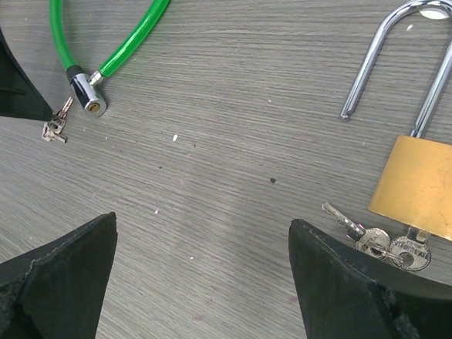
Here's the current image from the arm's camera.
Prompt: Which side of the frame, right or left, would you cut away to lose the small key located at <372, 238> while keeping the yellow block located at <450, 188>?
1. left
2. right
Response: 1.

Prompt: Suppose the yellow block located at <450, 188> is rotated so it points at the small key located at <372, 238>. Does it then point left or right in the camera's view?
1. left
2. right
Response: 1.

